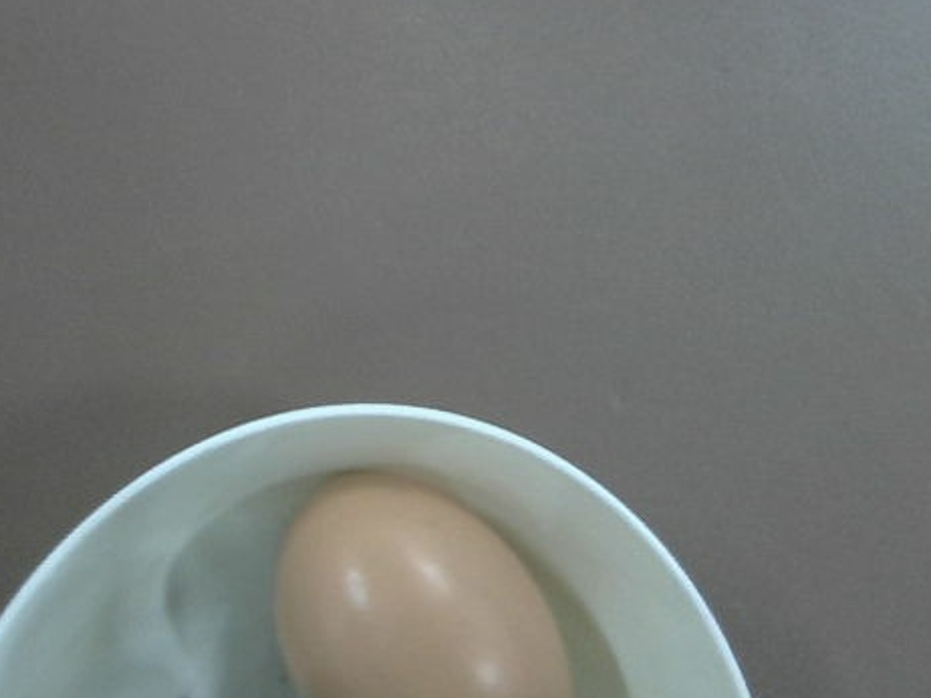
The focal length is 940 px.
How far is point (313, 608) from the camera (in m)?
0.152
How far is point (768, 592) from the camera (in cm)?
19.6
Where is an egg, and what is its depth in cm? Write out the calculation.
Location: (420, 614)
Edge pixels: (277, 603), (545, 603)
Size in pixels = 545 - 277 = 268 px
Actual size ≈ 4.5 cm
Depth = focal length × actual size / size in pixels = 940 × 4.5 / 268 = 15.8 cm
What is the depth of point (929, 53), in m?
0.248
